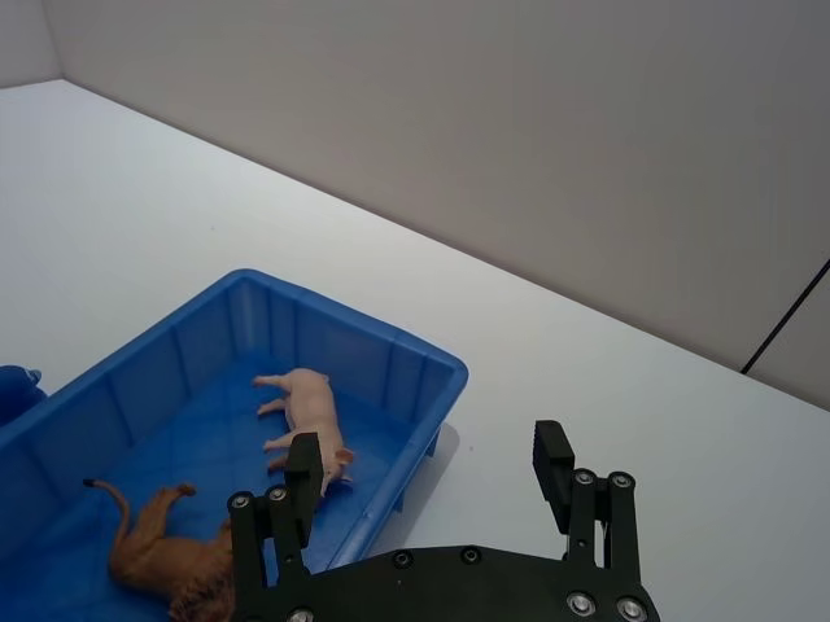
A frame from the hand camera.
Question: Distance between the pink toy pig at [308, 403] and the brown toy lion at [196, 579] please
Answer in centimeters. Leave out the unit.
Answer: 11.5

